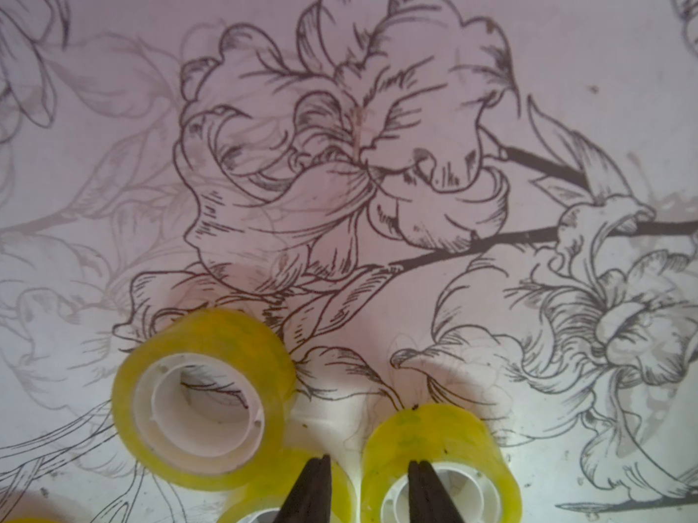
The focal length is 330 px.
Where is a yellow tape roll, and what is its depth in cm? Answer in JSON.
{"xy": [199, 430], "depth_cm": 10.1}
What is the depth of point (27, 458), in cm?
11.2
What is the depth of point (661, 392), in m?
0.11
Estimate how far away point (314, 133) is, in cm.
8.6
